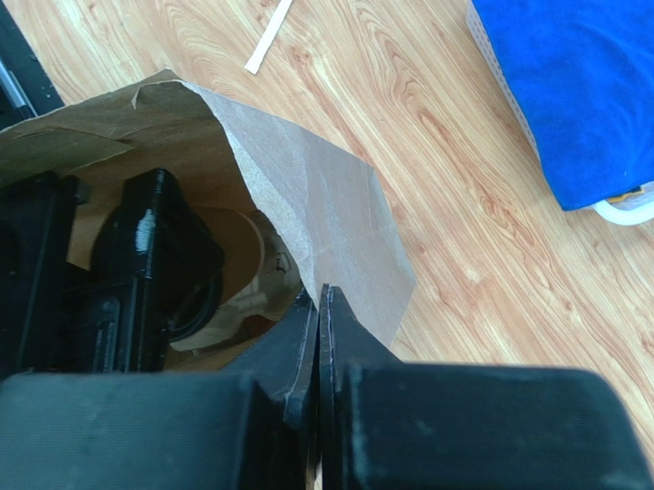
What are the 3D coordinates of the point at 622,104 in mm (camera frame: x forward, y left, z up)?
(420, -282, 134)

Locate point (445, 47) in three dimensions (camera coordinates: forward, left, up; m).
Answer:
(0.557, -0.151, 0.251)

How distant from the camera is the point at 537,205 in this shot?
53.1 cm

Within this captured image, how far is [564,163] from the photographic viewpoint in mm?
420

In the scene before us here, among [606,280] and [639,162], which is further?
[606,280]

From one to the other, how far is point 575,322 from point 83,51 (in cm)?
67.1

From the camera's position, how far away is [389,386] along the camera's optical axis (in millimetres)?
34

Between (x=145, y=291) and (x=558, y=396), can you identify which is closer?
(x=558, y=396)

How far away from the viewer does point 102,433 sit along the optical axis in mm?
31

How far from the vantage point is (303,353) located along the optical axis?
87 millimetres

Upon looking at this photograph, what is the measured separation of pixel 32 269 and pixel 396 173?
0.430 metres

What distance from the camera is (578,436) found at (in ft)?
0.102

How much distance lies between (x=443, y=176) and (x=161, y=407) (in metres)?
0.528

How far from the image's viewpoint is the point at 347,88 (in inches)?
21.25

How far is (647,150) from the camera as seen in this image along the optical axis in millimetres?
438

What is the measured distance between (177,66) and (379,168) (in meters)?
0.277

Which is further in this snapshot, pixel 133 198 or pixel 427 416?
pixel 133 198
